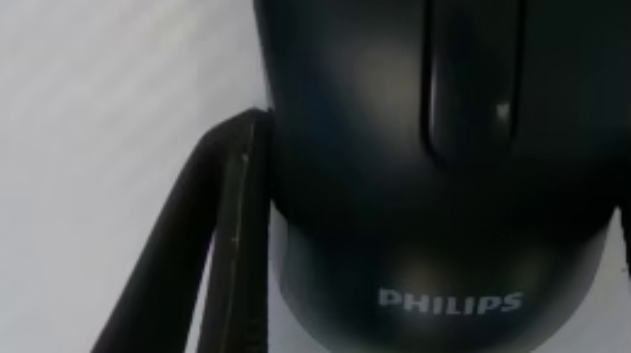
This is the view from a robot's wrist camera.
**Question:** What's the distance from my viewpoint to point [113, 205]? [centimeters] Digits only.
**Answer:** 14.6

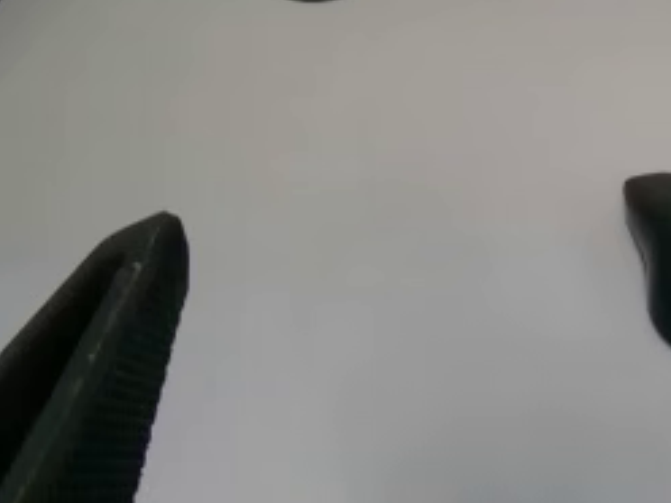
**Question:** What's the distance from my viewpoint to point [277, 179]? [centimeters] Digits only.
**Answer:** 46.4

